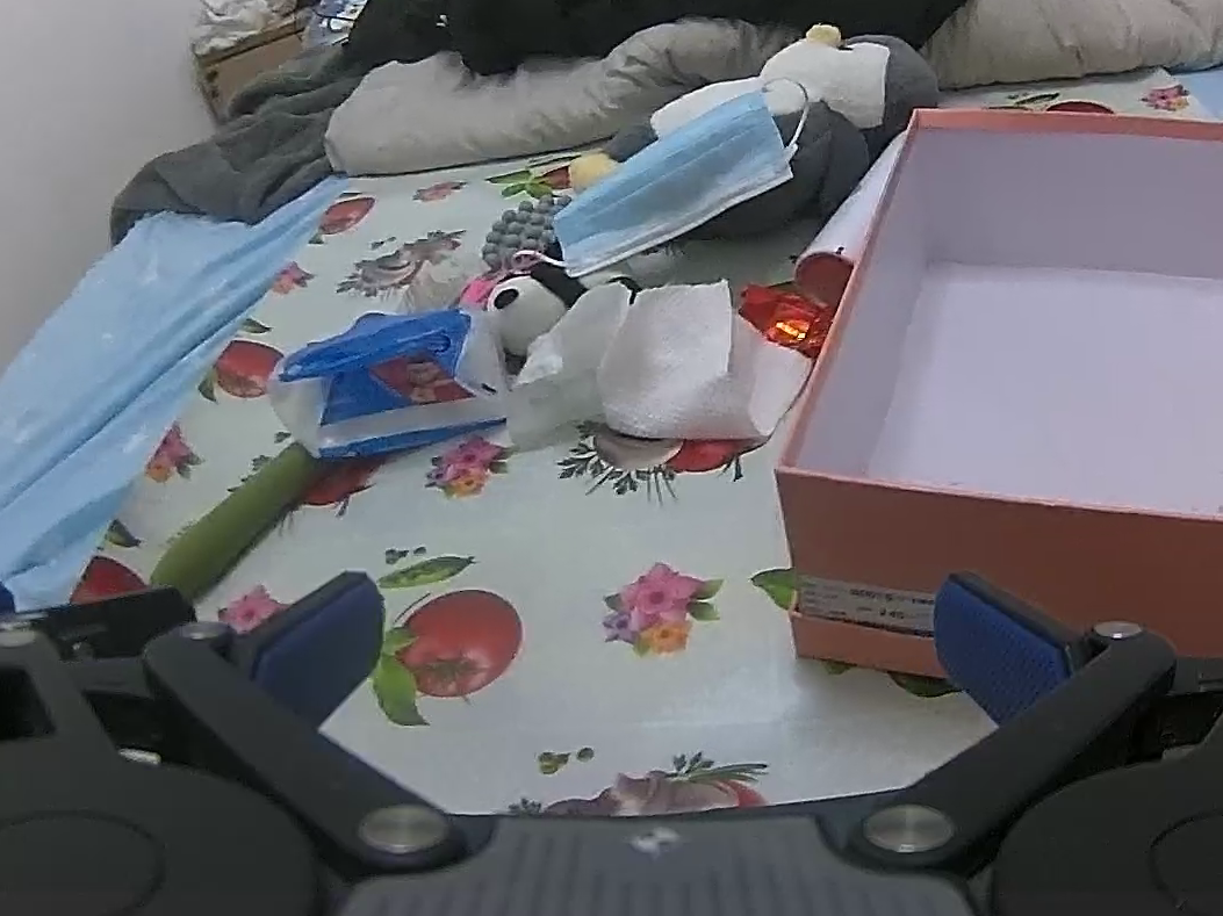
* **depth to the orange box near (1158, 372):** 46.0 centimetres
* **the blue face mask near (726, 157) width estimate:** 6.6 centimetres
